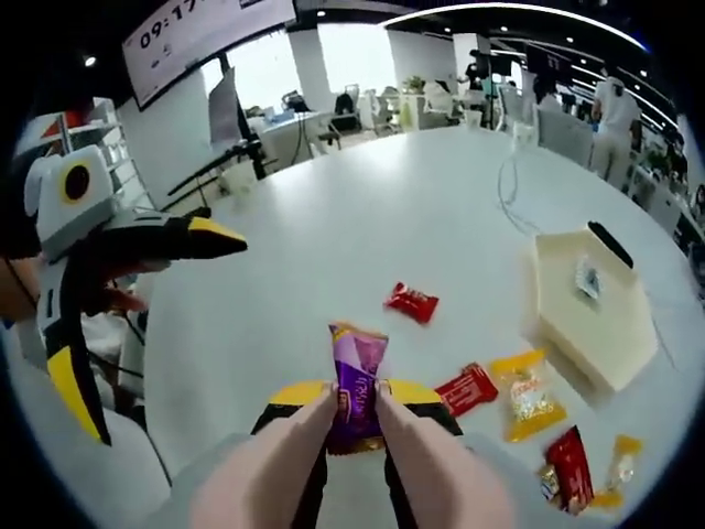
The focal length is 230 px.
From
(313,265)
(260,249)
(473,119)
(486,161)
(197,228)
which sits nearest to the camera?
(197,228)

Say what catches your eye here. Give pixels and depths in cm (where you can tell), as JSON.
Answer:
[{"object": "yellow snack packet", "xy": [525, 397], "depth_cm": 11.7}, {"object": "cream hexagonal open tray", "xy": [593, 314]}, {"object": "red bar", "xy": [466, 389], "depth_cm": 14.0}, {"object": "red sweet wrapper", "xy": [411, 302], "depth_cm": 20.8}, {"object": "small purple foil-wrapped snack bar", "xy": [357, 380], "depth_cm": 11.2}]

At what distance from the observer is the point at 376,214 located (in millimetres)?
332

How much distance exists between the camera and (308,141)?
1.862 meters

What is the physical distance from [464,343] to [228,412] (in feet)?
0.709

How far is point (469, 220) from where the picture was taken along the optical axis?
294 mm

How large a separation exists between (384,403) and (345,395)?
28 millimetres

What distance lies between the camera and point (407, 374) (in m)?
0.169

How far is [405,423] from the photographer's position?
6.4 cm

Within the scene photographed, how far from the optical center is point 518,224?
27.6 cm

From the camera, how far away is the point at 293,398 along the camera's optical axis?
85 mm

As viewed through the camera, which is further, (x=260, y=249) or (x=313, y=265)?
(x=260, y=249)

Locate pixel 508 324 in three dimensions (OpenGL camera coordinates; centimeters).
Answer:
(14.1, -4.8, -18.0)

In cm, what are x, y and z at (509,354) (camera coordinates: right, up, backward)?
(13.1, -7.0, -16.0)

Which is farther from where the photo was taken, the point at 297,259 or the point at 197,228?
the point at 297,259

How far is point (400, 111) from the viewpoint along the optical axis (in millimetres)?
3299

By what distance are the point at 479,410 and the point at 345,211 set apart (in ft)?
1.032

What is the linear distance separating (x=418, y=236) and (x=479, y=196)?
16.2 centimetres
